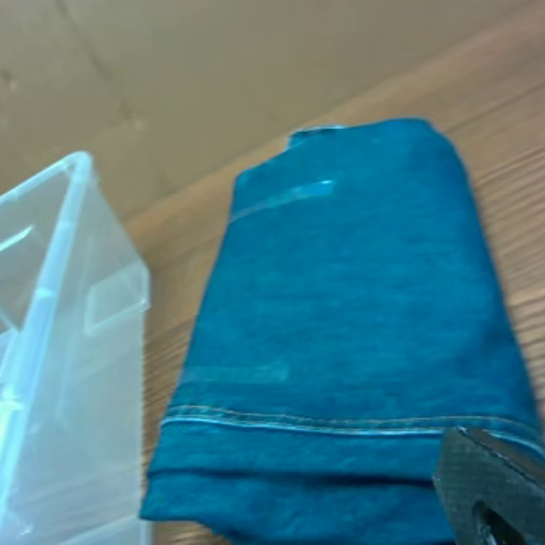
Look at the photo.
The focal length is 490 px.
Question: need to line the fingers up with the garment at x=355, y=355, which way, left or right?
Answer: right

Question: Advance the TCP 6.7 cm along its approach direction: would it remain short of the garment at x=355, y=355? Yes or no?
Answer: yes

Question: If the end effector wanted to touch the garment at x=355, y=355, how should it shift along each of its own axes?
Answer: 7.4 cm right / 7.1 cm down / 13.8 cm forward

